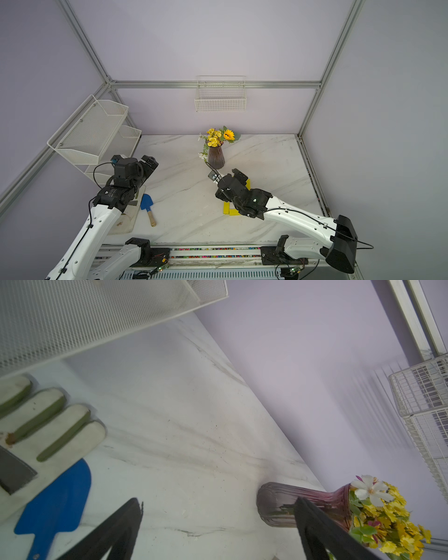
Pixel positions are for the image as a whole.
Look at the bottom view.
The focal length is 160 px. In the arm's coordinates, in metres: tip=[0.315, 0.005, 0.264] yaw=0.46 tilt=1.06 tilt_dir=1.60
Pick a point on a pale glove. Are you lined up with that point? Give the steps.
Pale glove: pixel (48, 425)
Going straight down, the gripper lands at: (135, 501)
Error right in the picture ≈ -0.140 m
Error up in the picture ≈ 0.095 m
Picture right, in the arm's axes = (cos(yaw), sin(yaw)) = (cos(0.46), sin(0.46)) = (0.896, 0.444)
Picture up, in the arm's axes = (-sin(yaw), cos(yaw)) = (-0.444, 0.896)
Move = error right × picture right + error up × picture up = -0.140 × (0.896, 0.444) + 0.095 × (-0.444, 0.896) = (-0.168, 0.023) m
Target = tip + move = (0.315, 0.005) + (-0.168, 0.023) = (0.147, 0.028) m
Distance to move = √((-0.168)² + 0.023²) = 0.170 m
Lined up (within 0.02 m)? 0.170 ≥ 0.02, so no
